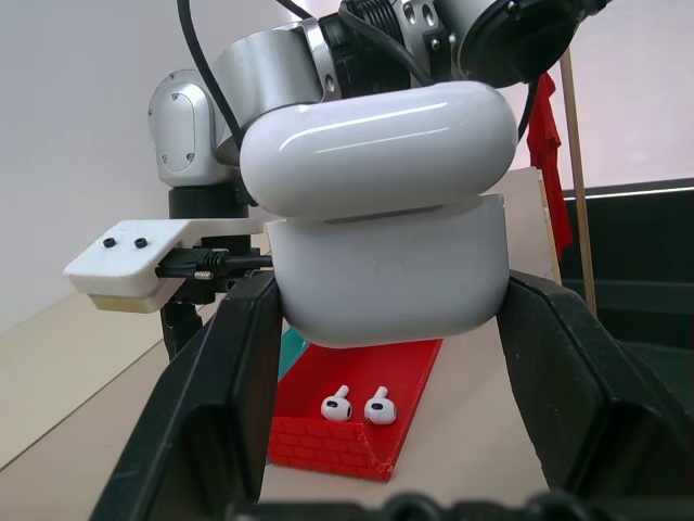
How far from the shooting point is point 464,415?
221 mm

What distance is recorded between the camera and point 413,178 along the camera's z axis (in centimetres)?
7.5

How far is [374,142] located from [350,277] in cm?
2.7

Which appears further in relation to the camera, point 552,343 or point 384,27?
point 384,27

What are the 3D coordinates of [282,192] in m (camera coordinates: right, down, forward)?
(-0.012, -0.012, 0.077)

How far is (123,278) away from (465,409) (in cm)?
17.6

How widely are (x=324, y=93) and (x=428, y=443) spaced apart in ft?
0.62

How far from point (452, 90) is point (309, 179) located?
29 millimetres

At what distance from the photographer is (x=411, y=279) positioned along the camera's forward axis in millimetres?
86

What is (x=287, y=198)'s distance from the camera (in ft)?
0.25

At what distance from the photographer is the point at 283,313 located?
9.3 centimetres

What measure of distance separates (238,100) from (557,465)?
21.6cm

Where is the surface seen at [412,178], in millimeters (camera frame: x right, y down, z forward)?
(11, -15, 75)

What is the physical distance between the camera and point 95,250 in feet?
0.59

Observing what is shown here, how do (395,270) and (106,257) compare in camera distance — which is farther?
(106,257)

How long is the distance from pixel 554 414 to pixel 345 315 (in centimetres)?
4.2

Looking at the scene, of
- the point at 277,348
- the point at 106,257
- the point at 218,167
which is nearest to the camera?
the point at 277,348

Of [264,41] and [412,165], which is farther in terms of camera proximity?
[264,41]

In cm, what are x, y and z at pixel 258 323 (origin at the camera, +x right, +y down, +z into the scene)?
(-1.6, 1.1, 7.6)

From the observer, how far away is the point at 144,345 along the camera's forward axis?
1.446 feet

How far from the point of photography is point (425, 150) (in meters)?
0.07

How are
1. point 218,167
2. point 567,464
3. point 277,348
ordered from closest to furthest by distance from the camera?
point 567,464 < point 277,348 < point 218,167

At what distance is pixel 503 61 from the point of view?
9.07 inches
